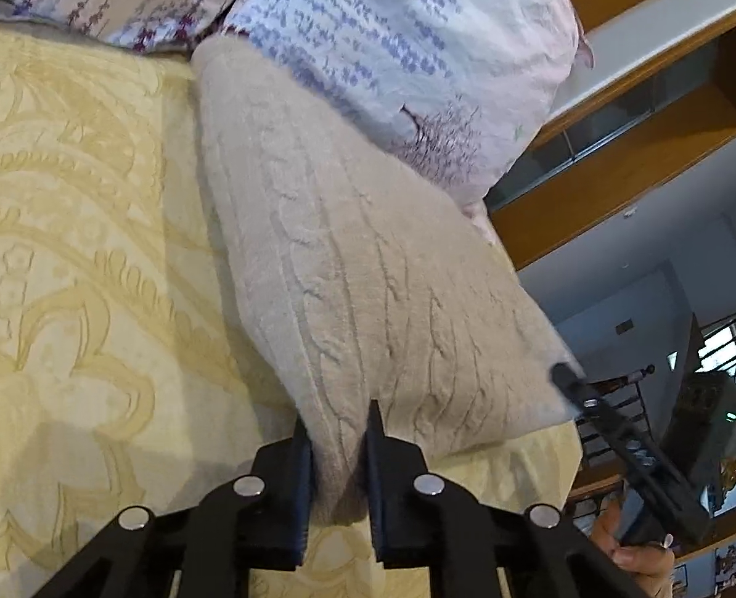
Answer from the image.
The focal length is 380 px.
Q: distance the spot at (150,214) and the flowered pillows @ (402,23)
Measure in cm. Leave out the unit.
A: 23.6
Q: Tell me how far into the scene the flowered pillows @ (402,23) sits, measured from the camera. Measure in cm. Leave out the unit.
A: 23.4
Q: Who's closer to the camera, the spot at (134,362) or the spot at (242,117)?
A: spot at (134,362)
Q: Is the spot at (383,137) farther from the camera than the spot at (330,542)? Reply YES or NO.
A: YES
Q: the depth at the spot at (190,214)? Measure in cm. Leave out the unit.
A: 14.9
Q: How far is the spot at (150,214) from me, looking through this camera? Measure in cm. Leave out the unit.
A: 13.3
Q: In this picture, how far from the camera is the spot at (124,146)? Measure in cm. Leave out the unit.
A: 13.6
Q: how far away is the spot at (242,117) from the spot at (124,146)
Measure in cm. Leave out the unit.
A: 5.7
